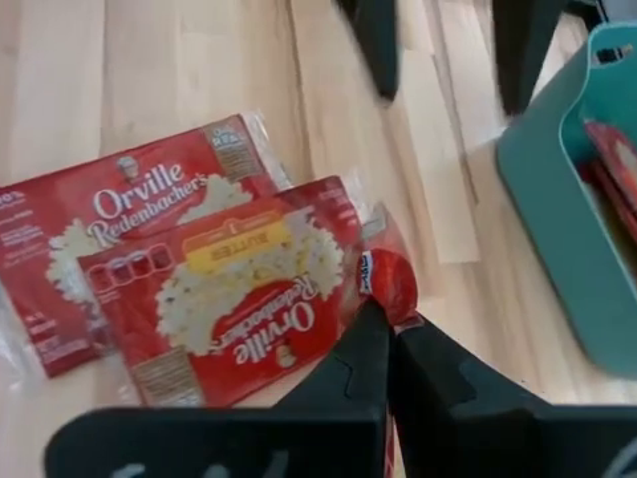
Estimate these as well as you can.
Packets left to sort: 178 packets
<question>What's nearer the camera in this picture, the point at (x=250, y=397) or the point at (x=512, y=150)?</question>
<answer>The point at (x=250, y=397)</answer>
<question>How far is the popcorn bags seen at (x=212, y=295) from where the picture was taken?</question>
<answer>0.248 metres</answer>
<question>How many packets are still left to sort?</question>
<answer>There are 178 packets left to sort.</answer>
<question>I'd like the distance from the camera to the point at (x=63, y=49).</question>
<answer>0.291 metres</answer>
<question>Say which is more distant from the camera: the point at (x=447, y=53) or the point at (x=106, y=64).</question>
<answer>The point at (x=447, y=53)</answer>
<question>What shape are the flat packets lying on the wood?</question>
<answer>The packets are rectangular.</answer>
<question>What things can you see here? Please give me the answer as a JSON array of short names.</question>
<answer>["popcorn bags", "teal bin", "wooden surface", "black gripper"]</answer>
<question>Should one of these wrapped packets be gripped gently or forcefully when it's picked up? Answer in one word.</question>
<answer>Gently</answer>
